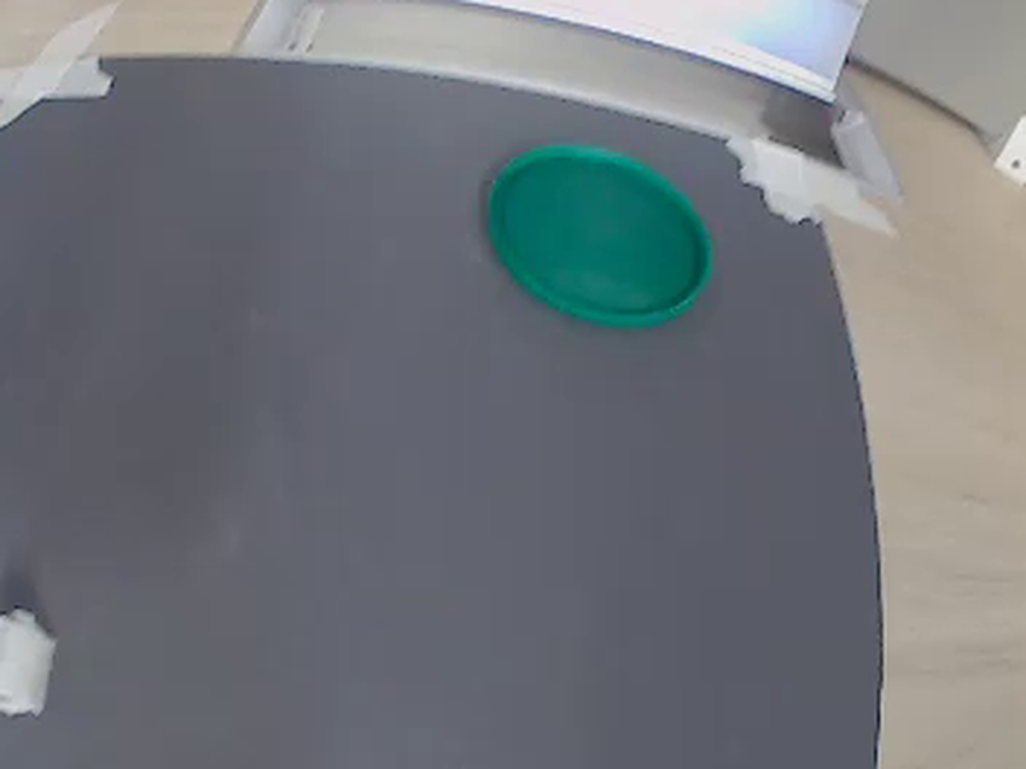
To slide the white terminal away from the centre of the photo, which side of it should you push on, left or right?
right
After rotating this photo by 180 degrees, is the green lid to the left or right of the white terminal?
left
